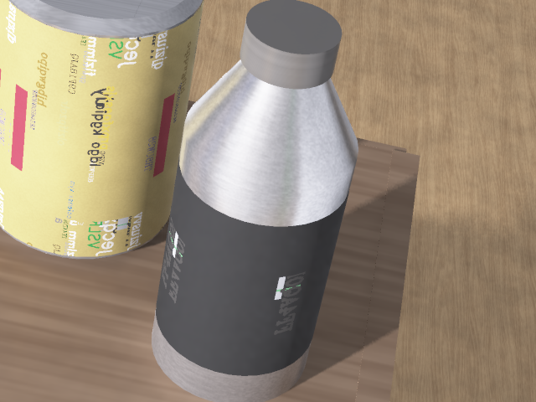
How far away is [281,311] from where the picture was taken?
510 mm

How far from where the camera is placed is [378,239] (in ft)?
2.025

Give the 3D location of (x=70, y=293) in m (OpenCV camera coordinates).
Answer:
(-0.073, 0.034, 0.565)

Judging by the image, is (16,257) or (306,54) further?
(16,257)

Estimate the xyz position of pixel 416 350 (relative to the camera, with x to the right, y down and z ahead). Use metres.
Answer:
(0.220, 0.221, 2.251)

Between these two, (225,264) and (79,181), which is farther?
(79,181)

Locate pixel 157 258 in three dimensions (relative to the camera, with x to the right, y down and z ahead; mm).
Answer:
(-43, 22, 588)

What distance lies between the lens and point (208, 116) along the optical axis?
0.481m

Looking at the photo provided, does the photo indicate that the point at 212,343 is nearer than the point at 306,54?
No

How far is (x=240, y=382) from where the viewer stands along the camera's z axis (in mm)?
528

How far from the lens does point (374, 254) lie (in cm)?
61.0

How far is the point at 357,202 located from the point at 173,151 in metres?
0.099

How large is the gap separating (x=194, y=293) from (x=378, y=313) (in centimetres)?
10.0

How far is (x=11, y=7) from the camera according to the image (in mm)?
519

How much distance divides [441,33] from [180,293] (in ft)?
8.102

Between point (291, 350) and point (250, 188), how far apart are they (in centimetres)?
7.9

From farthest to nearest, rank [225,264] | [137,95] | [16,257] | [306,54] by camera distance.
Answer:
[16,257] → [137,95] → [225,264] → [306,54]

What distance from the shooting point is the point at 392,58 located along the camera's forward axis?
283.8cm

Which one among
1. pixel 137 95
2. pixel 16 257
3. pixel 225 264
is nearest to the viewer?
pixel 225 264

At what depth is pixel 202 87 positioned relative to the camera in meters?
2.671

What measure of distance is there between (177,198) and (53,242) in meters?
0.086

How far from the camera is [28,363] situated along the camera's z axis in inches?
21.06

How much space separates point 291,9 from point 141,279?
0.481ft
